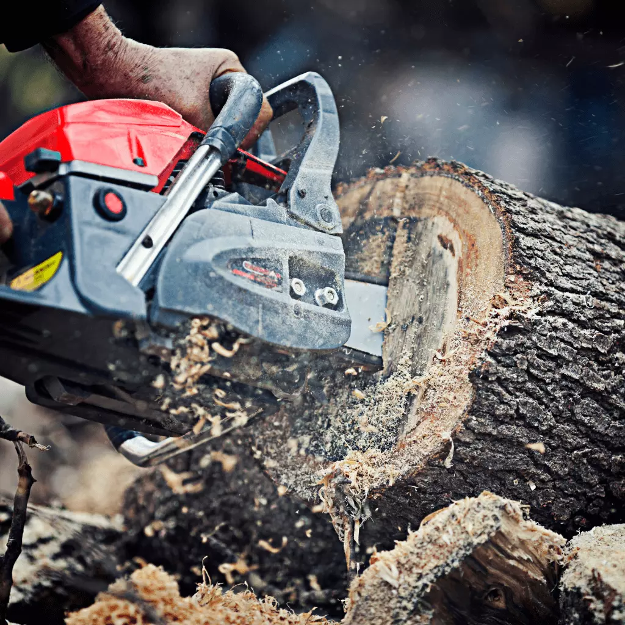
| max dimension of the wood shaving at 179,481 | 0.05 m |
| the wood shaving at 179,481 to the chainsaw handle bar at 197,169 straight line | 0.41 m |
| closer to viewer the chainsaw handle bar at 197,169 vs the wood shaving at 179,481 | the chainsaw handle bar |
